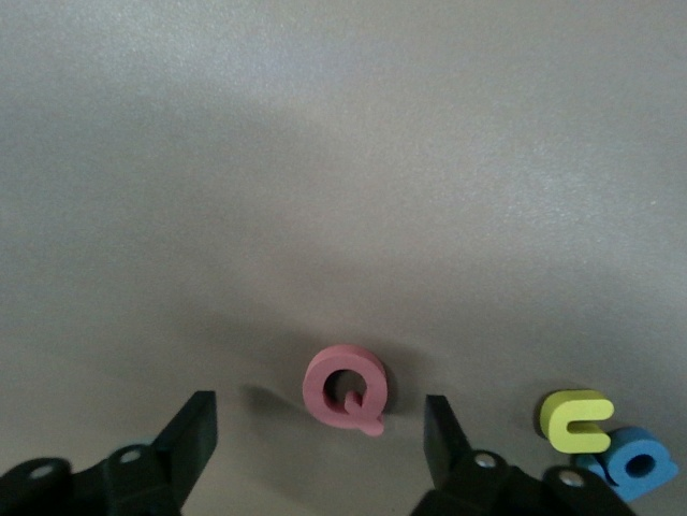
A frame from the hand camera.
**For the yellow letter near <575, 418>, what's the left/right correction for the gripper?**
97 mm right

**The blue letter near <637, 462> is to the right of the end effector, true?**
Yes

